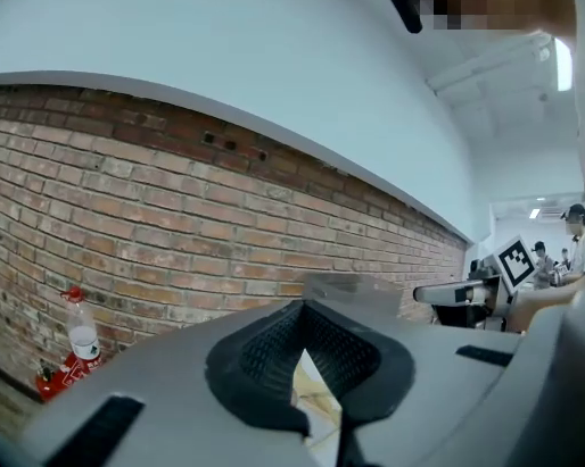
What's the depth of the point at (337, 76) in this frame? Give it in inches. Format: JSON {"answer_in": 21.3}
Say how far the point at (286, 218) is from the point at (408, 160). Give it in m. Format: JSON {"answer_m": 0.740}
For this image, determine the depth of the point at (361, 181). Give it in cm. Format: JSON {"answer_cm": 80.2}
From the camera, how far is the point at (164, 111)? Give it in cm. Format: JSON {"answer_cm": 41.8}
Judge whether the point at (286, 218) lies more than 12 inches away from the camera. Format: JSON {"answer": true}
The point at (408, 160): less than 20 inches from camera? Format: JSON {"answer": false}
